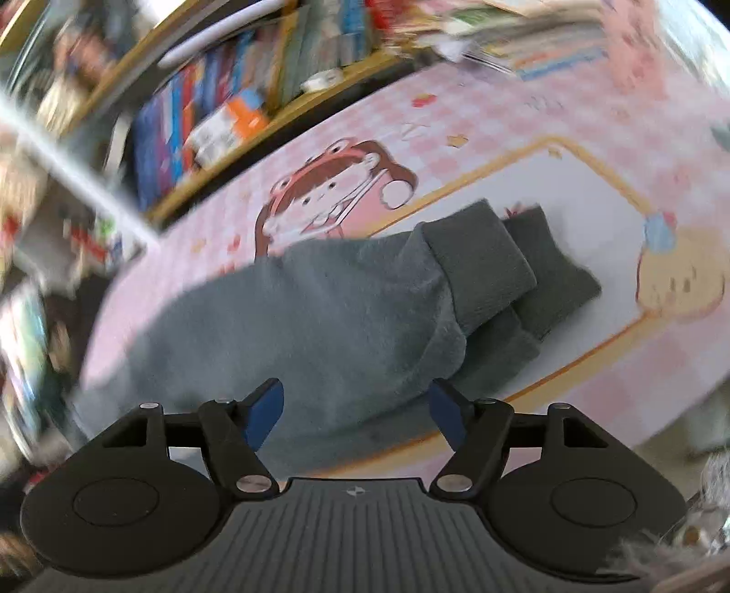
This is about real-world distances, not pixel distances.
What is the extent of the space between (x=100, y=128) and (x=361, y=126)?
2.229 ft

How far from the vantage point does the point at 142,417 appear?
0.247 feet

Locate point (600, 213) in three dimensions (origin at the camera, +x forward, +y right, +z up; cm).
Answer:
(20.8, 19.4, 7.0)

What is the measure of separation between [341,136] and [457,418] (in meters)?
0.46

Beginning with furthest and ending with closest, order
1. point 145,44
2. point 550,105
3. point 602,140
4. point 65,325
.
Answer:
point 65,325 > point 145,44 > point 550,105 > point 602,140

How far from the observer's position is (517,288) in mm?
186

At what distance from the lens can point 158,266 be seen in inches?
21.73

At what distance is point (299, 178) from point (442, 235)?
29.5 centimetres

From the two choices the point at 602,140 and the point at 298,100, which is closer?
the point at 602,140

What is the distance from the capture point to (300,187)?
42.9 cm

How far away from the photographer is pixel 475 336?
7.64 inches

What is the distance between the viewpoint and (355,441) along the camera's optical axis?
21.2 centimetres

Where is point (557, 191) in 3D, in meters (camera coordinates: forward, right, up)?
(0.238, 0.172, 0.093)

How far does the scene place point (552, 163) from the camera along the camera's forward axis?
0.25 m

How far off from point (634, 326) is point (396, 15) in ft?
2.15

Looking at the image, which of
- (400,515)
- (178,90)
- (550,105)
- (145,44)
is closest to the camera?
(400,515)

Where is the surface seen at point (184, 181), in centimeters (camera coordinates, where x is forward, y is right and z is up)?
(60.8, -34.7, 25.0)

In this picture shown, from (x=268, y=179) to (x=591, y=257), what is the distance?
17.78 inches

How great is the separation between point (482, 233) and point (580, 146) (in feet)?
0.58

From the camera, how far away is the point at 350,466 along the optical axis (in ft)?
0.68

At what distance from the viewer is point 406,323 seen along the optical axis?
8.26 inches

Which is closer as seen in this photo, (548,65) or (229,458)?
(229,458)
